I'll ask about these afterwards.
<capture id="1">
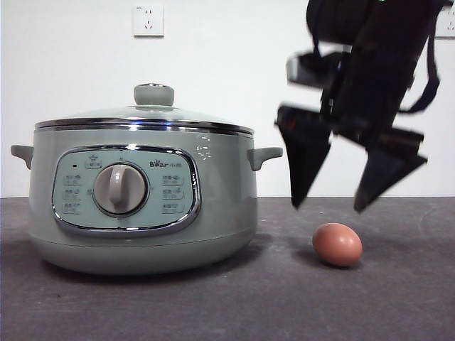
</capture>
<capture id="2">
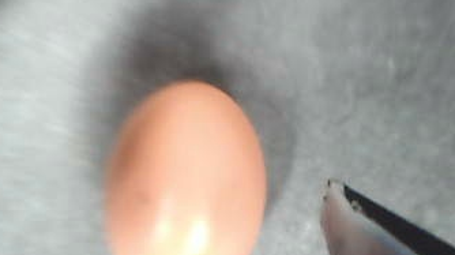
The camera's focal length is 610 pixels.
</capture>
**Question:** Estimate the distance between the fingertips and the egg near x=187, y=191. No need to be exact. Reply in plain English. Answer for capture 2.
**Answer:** The gap from the gripper tips to the egg near x=187, y=191 is around 24 mm.

